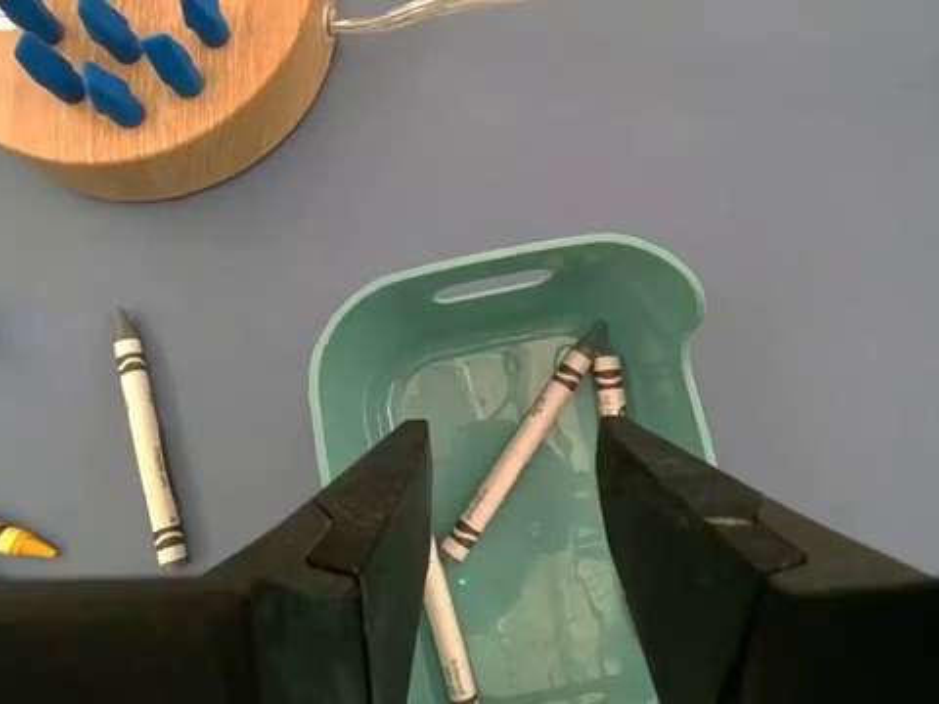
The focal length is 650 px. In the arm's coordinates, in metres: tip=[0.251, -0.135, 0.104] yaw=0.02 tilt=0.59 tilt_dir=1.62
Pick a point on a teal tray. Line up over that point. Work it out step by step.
Teal tray: pixel (566, 513)
Going straight down, the gripper lands at: (492, 478)
Error right in the picture ≈ 0.025 m
Error up in the picture ≈ -0.011 m
Picture right, in the arm's axes = (cos(yaw), sin(yaw)) = (cos(0.02), sin(0.02)) = (1.000, 0.020)
Picture up, in the arm's axes = (-sin(yaw), cos(yaw)) = (-0.020, 1.000)
Move = error right × picture right + error up × picture up = 0.025 × (1.000, 0.020) + (-0.011) × (-0.020, 1.000) = (0.025, -0.010) m
Target = tip + move = (0.251, -0.135) + (0.025, -0.010) = (0.276, -0.145) m
Length of the move = √(0.025² + (-0.010)²) = 0.027 m
Lined up before the move (within 0.02 m)? 0.027 ≥ 0.02, so no
